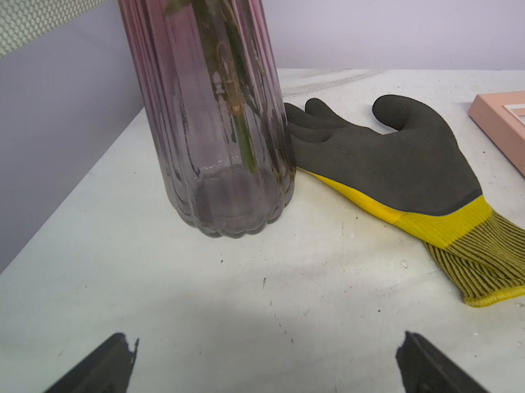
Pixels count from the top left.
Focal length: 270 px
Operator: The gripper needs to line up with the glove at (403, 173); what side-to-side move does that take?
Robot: Right: 9.9cm.
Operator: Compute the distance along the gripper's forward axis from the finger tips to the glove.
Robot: About 12.7cm.
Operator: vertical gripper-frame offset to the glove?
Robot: Up: 0.9cm.
